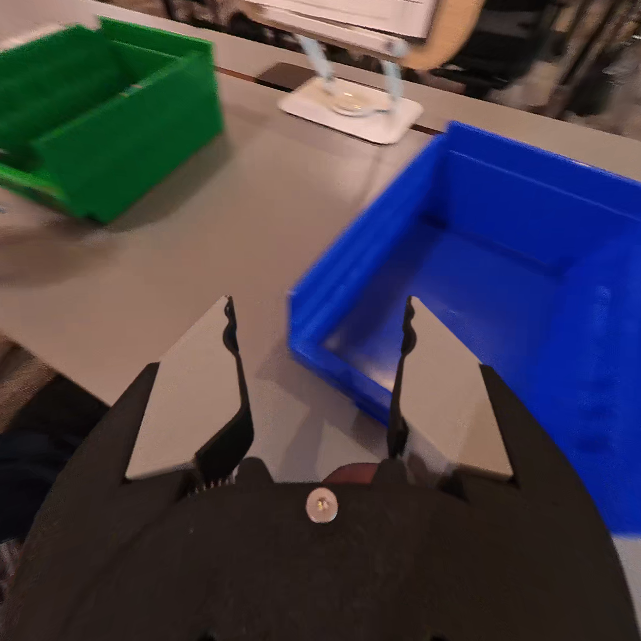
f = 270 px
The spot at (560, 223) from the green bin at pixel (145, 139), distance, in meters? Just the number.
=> 0.490
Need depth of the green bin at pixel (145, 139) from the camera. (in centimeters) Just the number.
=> 33.3
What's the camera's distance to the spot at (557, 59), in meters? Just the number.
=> 2.632
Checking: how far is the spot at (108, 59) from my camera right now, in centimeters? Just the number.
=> 43.3
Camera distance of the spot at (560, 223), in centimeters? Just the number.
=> 28.7
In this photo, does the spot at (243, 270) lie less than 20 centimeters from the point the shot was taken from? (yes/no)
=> No
